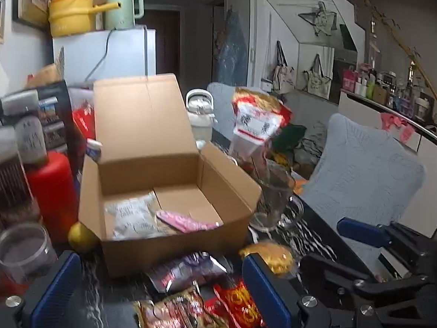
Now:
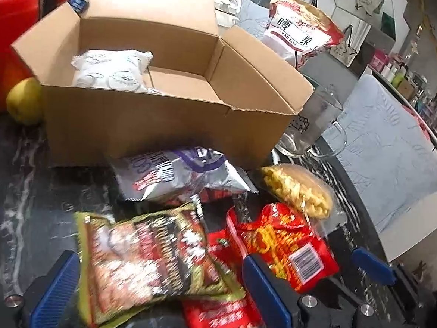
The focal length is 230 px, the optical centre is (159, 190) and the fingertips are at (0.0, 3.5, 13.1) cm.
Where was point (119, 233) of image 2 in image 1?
[157, 308]
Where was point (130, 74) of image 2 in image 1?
[145, 220]
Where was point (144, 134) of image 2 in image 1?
[160, 253]
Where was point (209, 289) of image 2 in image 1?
[208, 327]
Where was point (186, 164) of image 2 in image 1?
[187, 266]
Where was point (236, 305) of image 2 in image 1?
out of view
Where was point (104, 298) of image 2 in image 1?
out of view
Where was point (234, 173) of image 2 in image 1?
[217, 263]
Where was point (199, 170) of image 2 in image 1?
[196, 267]
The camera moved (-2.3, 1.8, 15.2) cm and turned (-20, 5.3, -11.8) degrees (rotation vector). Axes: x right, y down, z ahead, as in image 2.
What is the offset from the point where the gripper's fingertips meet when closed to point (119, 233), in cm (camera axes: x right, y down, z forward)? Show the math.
In image 1: (157, 308)
Lens distortion: too large to triangulate
Depth by eye ≈ 14.4 cm
Right of the camera = (x − centre x) × depth ÷ focal length = (119 − 159) × 14.4 ÷ 230 = -2.5 cm
Down from the camera = (y − centre y) × depth ÷ focal length = (233 − 190) × 14.4 ÷ 230 = 2.7 cm
Offset = (right, down, depth) − fingertips = (-2.5, 2.7, 14.4) − (0.0, 3.5, 13.1) = (-2.5, -0.8, 1.3) cm
Would closing now pinch that exact spot? no
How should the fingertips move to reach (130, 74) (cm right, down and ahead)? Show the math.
In image 1: (145, 220)
Lens distortion: too large to triangulate
Depth by eye ≈ 17.5 cm
Right of the camera ≈ -2.4 cm
Down from the camera ≈ -9.7 cm
Offset = (right, down, depth) − fingertips = (-2.4, -9.7, 17.5) − (0.0, 3.5, 13.1) = (-2.4, -13.2, 4.4) cm
Would closing now pinch that exact spot? no
